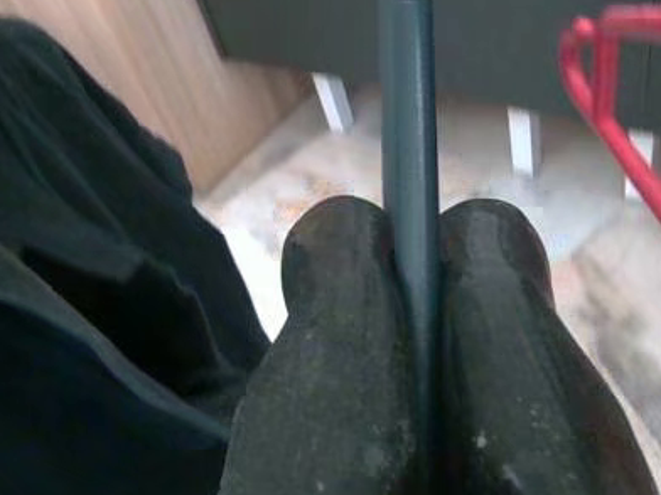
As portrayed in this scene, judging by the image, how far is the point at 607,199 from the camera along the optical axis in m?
1.036

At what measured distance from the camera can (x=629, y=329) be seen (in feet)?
2.932

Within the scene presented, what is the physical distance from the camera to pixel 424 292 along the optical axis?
0.262 ft

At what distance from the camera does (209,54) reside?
1.225 m

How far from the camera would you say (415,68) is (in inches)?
3.25

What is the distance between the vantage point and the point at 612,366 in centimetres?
87.6

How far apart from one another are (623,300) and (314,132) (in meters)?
0.713

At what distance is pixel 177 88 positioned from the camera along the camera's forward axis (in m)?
1.203

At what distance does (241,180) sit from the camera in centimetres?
133.9

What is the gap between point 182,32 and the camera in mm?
1175

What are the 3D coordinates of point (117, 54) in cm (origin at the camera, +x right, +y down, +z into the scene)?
(-35.2, -32.0, 110.8)

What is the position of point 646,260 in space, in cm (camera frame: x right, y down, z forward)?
(45.5, 1.8, 95.1)

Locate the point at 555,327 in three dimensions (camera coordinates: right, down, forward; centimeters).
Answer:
(2.5, 0.9, 7.3)
